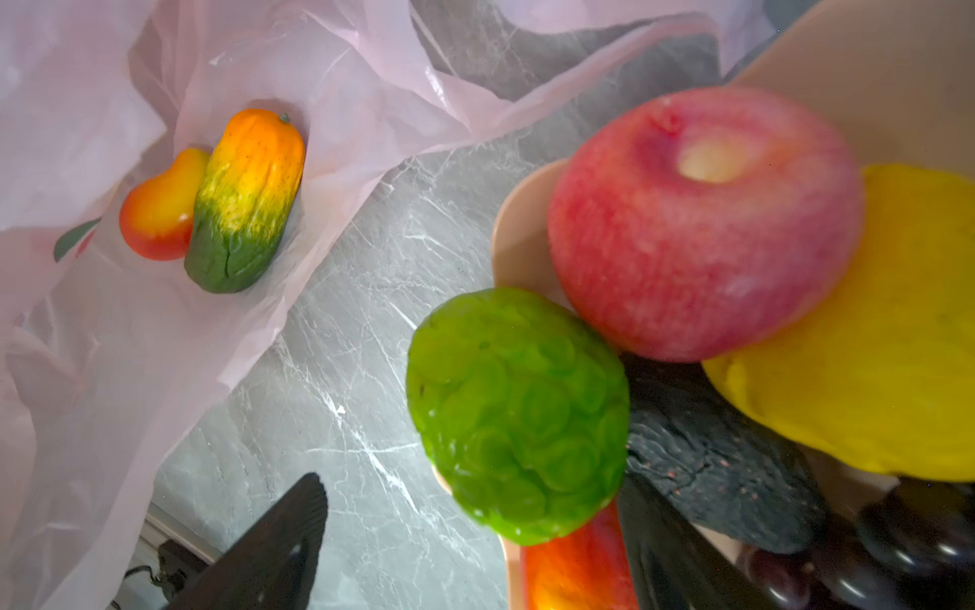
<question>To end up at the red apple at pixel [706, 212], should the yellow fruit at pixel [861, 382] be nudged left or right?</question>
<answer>Left</answer>
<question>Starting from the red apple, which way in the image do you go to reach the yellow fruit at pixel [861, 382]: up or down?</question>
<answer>Down</answer>
